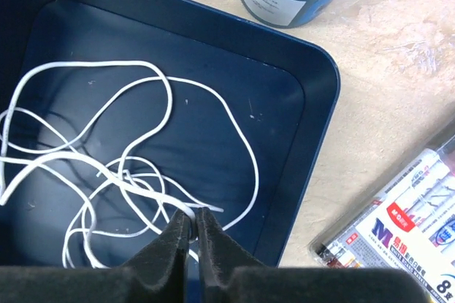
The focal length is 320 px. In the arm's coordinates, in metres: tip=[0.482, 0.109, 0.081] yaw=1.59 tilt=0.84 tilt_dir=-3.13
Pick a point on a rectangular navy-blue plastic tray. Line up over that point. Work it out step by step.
Rectangular navy-blue plastic tray: pixel (271, 72)
Spot straight below the gripper: (194, 197)
Error right in the image ≈ 0.051 m
Error up in the image ≈ 0.081 m
Image right, in the arm's axes = (cos(yaw), sin(yaw)) = (cos(1.59), sin(1.59)) = (-0.019, 1.000)
Image up, in the arm's axes = (-sin(yaw), cos(yaw)) = (-1.000, -0.019)
Move = error right * image right + error up * image up = 0.051 * (-0.019, 1.000) + 0.081 * (-1.000, -0.019) = (-0.082, 0.049) m
New position = tip + move = (0.482, 0.109) + (-0.082, 0.049) = (0.400, 0.158) m
Length of the move = sqrt((-0.082)^2 + 0.049^2) = 0.096 m
Lined up before moving (within 0.02 m)? 0.096 >= 0.02, so no
